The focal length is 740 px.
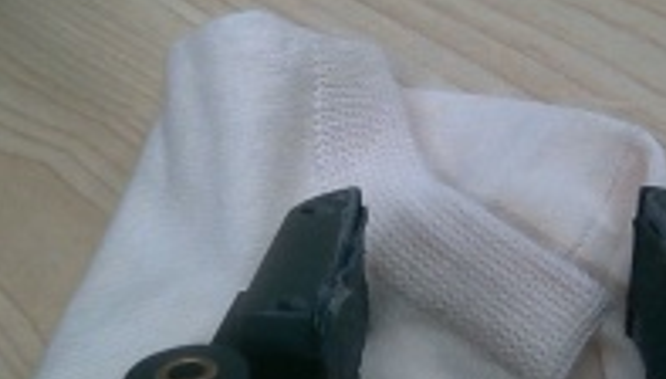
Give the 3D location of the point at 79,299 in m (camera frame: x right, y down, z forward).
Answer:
(-0.039, 0.017, 0.122)

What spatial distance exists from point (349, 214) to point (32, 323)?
0.232 feet

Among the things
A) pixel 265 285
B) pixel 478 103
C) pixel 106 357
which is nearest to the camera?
pixel 265 285

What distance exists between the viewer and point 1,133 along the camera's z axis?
157mm

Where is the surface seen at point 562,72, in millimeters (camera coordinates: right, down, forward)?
(42, -21, 130)

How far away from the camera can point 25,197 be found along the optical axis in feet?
0.482

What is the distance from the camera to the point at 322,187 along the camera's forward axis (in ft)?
0.343

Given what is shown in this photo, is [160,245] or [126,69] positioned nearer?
[160,245]

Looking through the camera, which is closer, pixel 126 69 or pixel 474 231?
pixel 474 231

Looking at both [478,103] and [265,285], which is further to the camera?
[478,103]

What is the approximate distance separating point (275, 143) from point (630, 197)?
5.1 centimetres

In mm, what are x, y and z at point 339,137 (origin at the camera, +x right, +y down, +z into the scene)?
(1, -8, 108)

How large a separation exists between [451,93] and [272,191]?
44 millimetres

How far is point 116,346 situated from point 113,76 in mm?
73

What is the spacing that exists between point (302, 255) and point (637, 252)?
41mm

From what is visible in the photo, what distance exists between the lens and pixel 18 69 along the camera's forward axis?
16.5 centimetres

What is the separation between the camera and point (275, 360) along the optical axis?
70 millimetres

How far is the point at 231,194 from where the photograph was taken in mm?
106

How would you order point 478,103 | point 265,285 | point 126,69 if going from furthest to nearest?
point 126,69
point 478,103
point 265,285

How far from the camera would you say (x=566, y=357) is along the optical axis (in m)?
0.085

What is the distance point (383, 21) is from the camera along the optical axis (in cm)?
14.7

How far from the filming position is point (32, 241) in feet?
0.463

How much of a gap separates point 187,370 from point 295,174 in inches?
1.63
